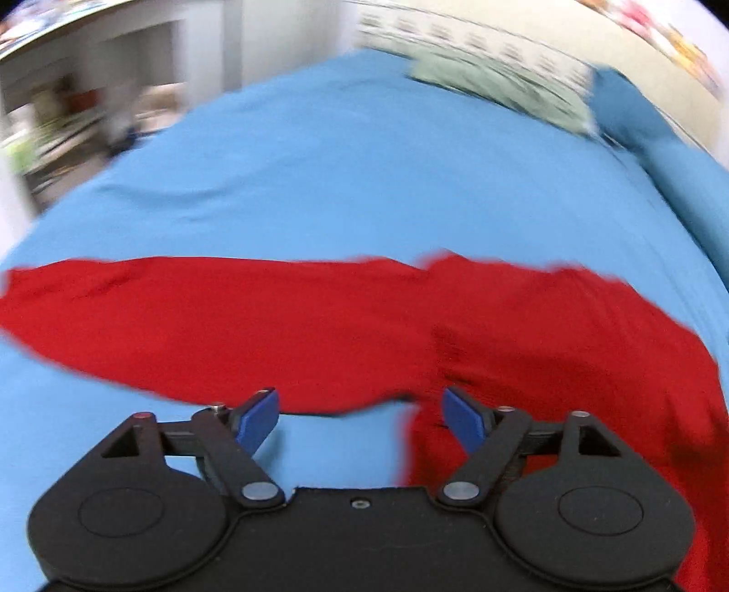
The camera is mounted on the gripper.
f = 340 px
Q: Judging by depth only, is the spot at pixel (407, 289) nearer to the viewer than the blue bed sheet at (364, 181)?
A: yes
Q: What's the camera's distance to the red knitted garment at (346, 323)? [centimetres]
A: 24.2 cm
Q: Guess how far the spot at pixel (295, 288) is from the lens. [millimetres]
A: 258 mm
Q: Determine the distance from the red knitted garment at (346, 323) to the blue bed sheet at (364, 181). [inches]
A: 8.8 in
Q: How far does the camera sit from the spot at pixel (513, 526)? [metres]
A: 0.046 m
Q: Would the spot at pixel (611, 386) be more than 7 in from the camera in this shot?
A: yes
